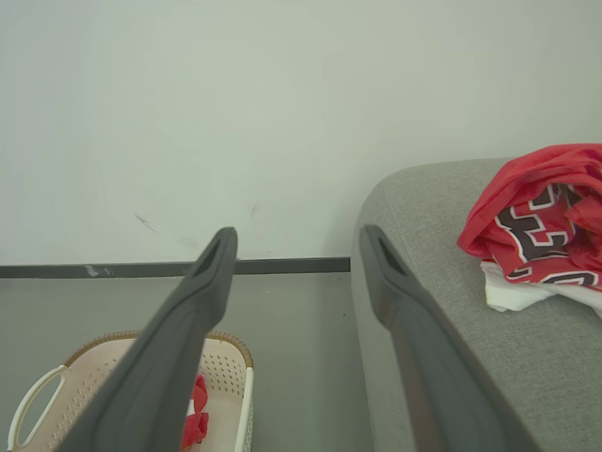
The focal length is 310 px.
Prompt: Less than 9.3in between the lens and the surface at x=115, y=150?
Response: Nope.

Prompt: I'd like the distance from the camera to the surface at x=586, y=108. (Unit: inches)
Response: 19.9

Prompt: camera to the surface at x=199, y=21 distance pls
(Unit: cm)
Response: 44.3

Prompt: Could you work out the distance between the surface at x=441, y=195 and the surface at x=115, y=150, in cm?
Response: 56.7

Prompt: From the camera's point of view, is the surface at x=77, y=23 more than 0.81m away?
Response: Nope.

